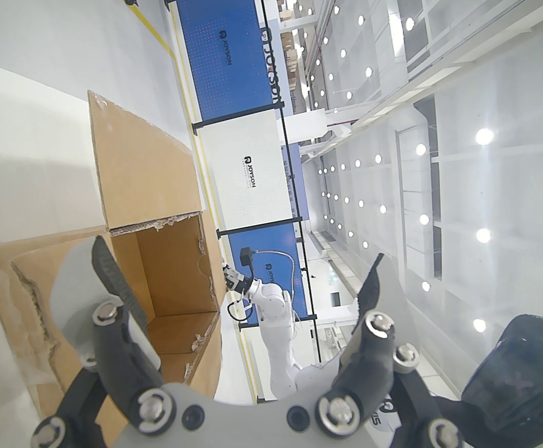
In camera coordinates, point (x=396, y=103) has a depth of 195in.
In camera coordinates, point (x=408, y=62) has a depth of 184in.
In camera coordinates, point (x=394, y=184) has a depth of 225in.
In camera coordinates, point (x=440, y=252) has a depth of 198in.
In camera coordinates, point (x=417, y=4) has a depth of 167in.
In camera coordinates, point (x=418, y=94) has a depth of 186in.
